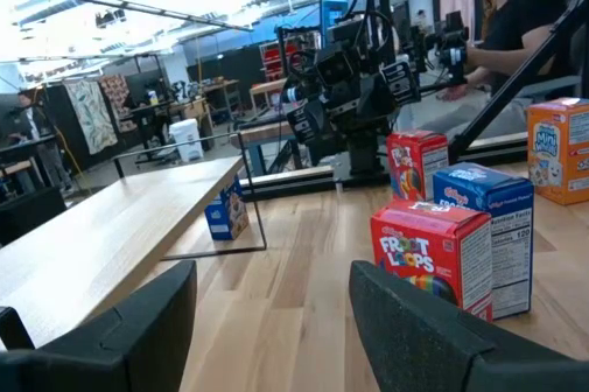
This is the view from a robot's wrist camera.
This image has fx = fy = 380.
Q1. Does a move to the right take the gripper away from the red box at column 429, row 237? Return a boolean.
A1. False

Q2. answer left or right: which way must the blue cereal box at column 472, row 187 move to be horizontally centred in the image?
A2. Left

